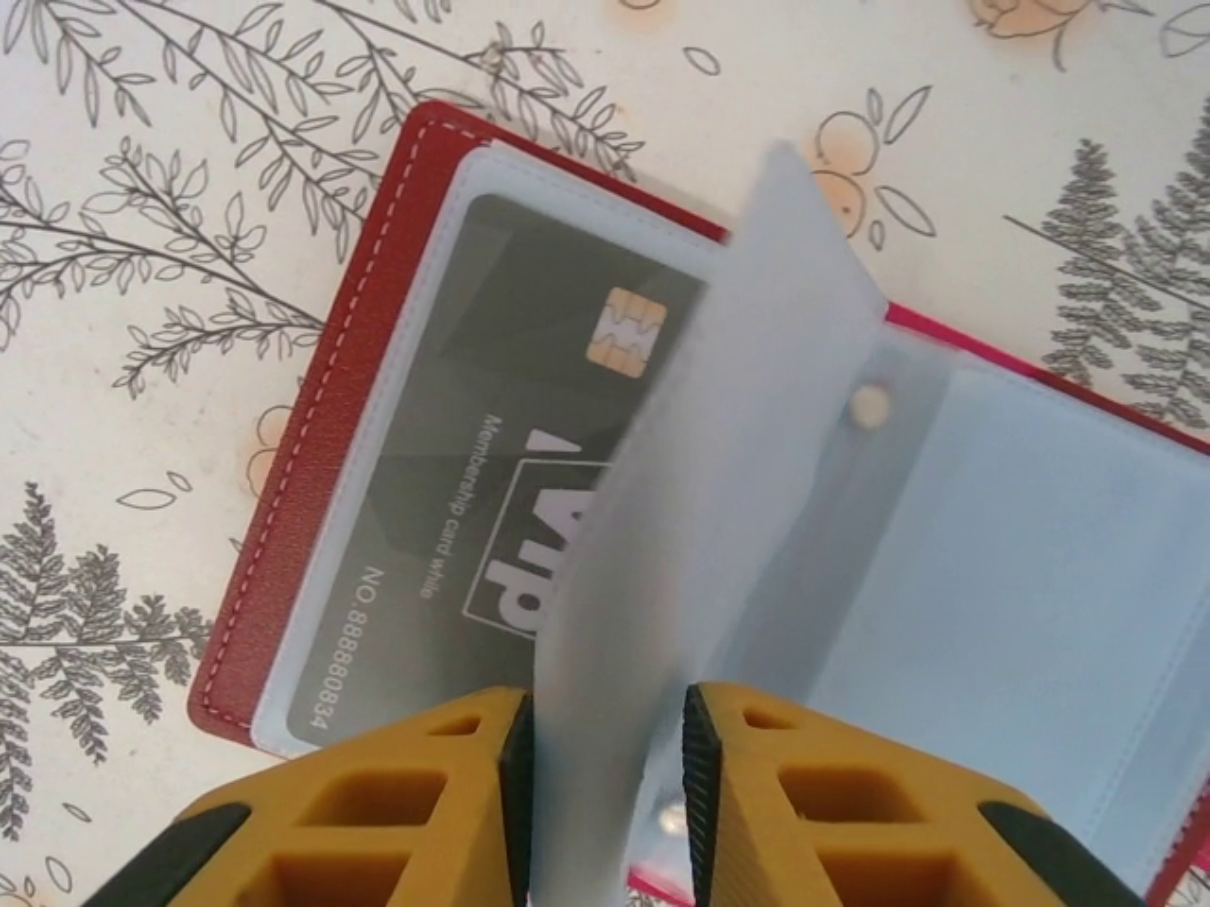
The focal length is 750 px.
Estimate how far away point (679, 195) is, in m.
0.11
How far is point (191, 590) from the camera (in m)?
0.12
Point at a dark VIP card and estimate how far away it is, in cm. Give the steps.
Location: (553, 329)
Opposite edges: (378, 458), (572, 538)
Apparent span = √((572 − 378)² + (538 − 458)²) = 210 px
True span ≈ 3.1 cm
Depth = focal length × true span / apparent span = 750 × 3.1 / 210 = 11.1 cm
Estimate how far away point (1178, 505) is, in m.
0.11
